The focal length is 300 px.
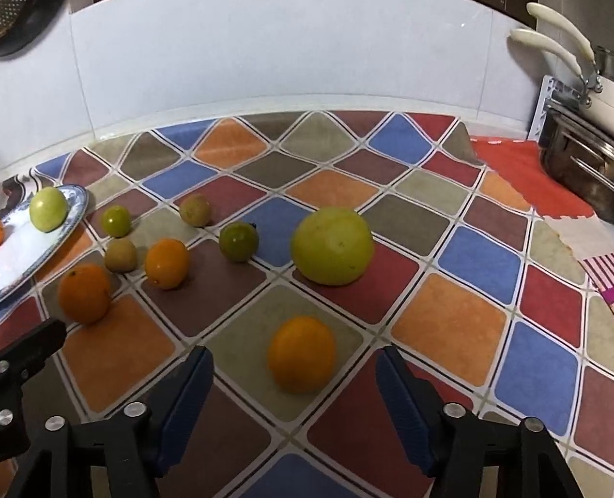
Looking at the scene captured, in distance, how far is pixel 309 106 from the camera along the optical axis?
353 mm

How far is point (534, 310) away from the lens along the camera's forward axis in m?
0.174

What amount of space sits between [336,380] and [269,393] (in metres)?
0.035

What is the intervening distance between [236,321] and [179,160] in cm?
25.5

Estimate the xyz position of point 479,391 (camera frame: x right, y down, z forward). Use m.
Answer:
(0.098, 0.078, 0.133)

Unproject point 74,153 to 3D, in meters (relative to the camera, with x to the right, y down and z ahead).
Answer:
(-0.315, -0.139, 0.302)

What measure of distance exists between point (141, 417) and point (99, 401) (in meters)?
0.102

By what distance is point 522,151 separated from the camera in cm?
38.9

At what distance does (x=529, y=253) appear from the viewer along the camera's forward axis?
0.222 metres

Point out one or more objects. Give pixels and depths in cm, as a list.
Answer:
- smaller orange (301, 354): 12.9 cm

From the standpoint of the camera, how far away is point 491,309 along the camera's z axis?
177 millimetres

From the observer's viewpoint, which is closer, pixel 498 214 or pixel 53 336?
pixel 53 336

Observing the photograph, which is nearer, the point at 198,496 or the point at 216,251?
the point at 198,496

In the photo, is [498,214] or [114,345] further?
[498,214]

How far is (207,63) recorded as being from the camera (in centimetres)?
30.2

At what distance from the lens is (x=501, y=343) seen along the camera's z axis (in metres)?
0.156

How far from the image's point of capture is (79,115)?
0.967 ft

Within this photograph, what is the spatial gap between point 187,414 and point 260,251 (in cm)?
14.8
